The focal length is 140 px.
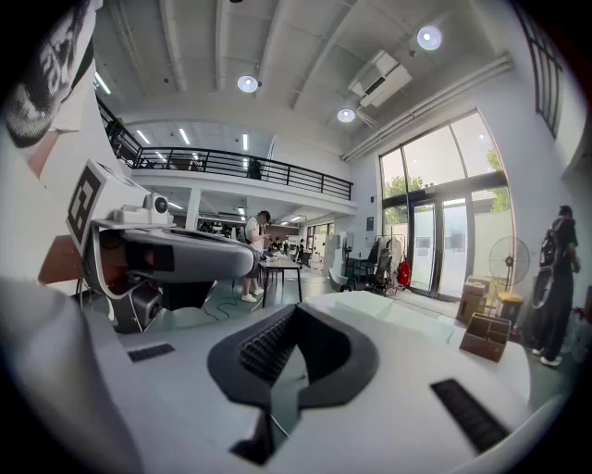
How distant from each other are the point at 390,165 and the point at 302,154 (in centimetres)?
310.9

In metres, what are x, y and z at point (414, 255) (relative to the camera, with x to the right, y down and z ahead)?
(3.156, 0.632, 3.006)

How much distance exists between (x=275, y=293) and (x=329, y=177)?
4.250 metres

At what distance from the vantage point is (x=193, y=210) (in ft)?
10.454

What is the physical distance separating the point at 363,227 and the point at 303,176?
2.702 m

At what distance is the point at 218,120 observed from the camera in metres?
3.589

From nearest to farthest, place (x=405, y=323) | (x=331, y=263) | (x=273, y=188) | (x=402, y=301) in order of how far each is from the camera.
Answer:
(x=405, y=323) < (x=402, y=301) < (x=273, y=188) < (x=331, y=263)

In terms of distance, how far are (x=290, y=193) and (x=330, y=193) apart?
1665 mm

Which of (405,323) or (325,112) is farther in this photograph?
(325,112)

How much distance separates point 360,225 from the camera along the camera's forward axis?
467.2 cm

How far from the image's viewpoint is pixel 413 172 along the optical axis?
313.3 centimetres

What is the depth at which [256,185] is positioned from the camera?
371.9 centimetres

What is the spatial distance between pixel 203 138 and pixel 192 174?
163.65 inches

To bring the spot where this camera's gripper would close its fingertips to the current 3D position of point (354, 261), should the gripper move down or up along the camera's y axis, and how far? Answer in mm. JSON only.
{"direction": "down", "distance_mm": 931}

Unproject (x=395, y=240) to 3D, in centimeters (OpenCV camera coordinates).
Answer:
(261.3, 21.1, 320.0)

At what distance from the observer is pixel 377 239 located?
12.280 ft

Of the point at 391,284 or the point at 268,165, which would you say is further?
the point at 268,165

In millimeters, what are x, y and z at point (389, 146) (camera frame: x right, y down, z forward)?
(3129, -2850, 3682)

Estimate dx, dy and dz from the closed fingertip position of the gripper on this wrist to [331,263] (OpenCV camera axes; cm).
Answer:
(138.8, 115.5, 512.0)

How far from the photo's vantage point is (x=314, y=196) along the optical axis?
14.172 ft

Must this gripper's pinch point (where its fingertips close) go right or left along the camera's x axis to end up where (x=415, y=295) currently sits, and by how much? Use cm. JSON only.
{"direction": "right", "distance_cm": 294.7}

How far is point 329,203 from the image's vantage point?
457.2 cm

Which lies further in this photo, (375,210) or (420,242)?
(375,210)

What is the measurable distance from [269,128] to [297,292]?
5286 mm

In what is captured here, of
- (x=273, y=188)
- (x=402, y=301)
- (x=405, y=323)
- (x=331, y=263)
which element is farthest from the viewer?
(x=331, y=263)

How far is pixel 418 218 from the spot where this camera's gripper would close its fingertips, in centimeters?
438.6

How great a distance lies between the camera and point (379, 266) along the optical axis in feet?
9.075
